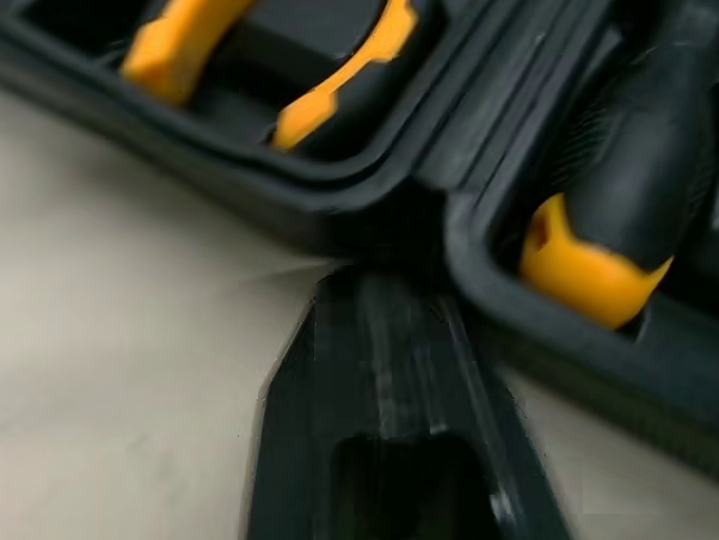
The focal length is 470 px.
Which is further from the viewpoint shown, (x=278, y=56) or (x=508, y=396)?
(x=278, y=56)

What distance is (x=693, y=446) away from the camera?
0.233 feet

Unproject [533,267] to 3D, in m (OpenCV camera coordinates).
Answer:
(0.027, -0.001, 0.074)

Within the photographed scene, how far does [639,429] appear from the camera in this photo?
0.255 feet

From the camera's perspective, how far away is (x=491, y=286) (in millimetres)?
68

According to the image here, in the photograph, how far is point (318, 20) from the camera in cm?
9.5

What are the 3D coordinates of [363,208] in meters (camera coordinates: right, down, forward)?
(0.001, -0.010, 0.073)

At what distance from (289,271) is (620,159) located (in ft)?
0.204

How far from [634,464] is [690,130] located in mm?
58

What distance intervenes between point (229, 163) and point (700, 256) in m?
0.079

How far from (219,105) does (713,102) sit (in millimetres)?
95

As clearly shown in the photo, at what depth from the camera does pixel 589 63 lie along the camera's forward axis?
0.088m

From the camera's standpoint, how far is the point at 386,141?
0.076m

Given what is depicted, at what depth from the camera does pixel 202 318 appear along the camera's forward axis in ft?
0.305

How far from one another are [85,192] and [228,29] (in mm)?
49

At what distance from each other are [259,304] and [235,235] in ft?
0.055

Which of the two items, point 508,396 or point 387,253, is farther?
point 387,253

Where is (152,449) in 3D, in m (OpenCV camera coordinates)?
(-0.037, 0.032, 0.083)

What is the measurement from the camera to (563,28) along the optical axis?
0.087 meters

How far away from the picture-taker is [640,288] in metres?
0.069

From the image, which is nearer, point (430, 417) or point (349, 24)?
point (430, 417)
